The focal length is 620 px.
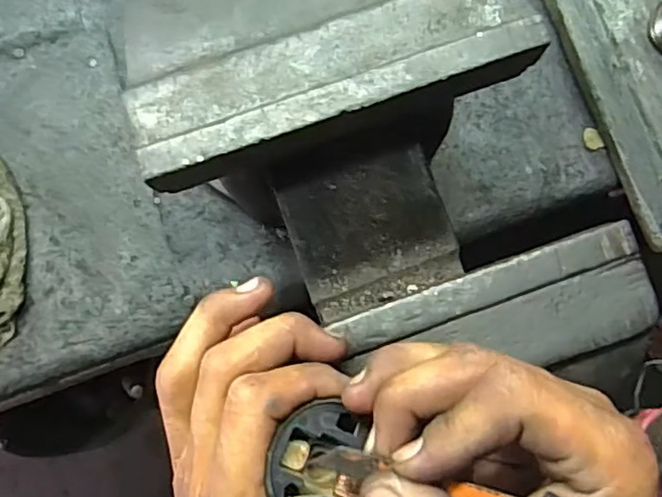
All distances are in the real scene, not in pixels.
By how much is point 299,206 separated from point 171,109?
0.126m

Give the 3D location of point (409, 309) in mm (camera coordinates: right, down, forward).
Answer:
(35, 26, 269)

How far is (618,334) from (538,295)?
0.039m

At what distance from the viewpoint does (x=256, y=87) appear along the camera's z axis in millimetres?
281

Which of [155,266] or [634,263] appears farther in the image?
[155,266]

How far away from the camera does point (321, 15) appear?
0.947ft

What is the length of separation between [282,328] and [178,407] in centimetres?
5.0

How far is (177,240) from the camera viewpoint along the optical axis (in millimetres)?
552

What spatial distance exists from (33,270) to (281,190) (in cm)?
28.1

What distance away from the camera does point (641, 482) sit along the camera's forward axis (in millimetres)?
199

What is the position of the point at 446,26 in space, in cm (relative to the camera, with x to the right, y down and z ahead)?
(5.4, -10.4, 28.1)

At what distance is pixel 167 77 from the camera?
0.937ft

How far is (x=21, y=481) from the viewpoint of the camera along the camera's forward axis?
1385 mm

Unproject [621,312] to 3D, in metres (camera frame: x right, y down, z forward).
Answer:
(0.128, 0.027, 0.270)

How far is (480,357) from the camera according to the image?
218mm

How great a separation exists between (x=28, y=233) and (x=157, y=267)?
0.380 ft

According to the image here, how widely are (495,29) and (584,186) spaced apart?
32.0cm

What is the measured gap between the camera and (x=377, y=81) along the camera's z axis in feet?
0.905

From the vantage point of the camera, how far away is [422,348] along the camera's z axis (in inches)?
9.32
